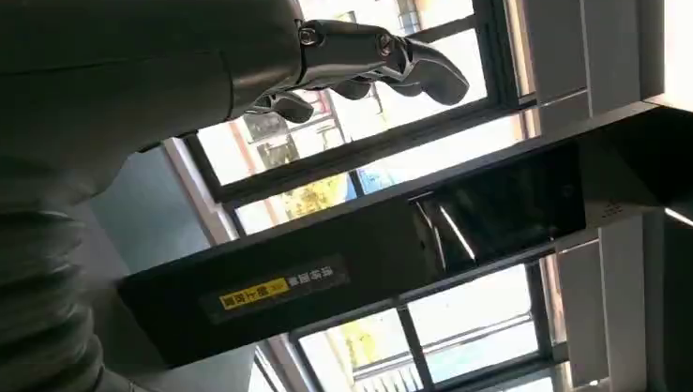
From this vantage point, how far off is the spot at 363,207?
around 44.9 centimeters
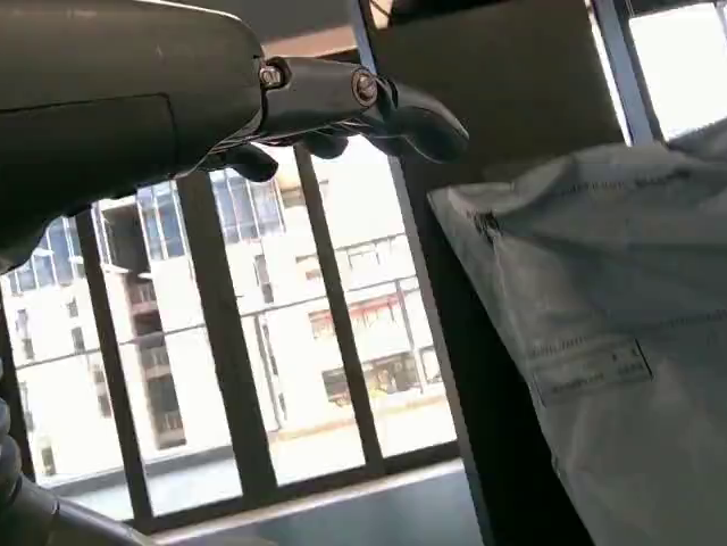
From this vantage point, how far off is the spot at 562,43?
around 24.9 centimeters
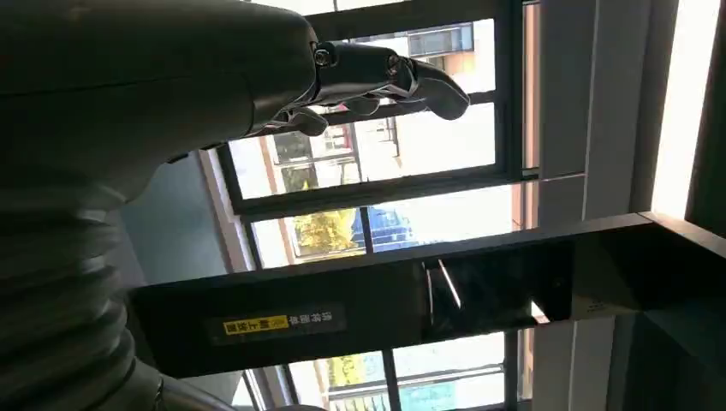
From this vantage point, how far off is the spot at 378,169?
around 211.2 centimeters
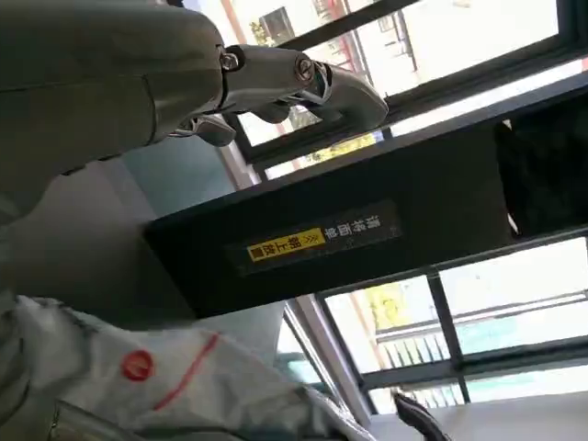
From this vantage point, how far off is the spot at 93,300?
around 33.4 centimeters
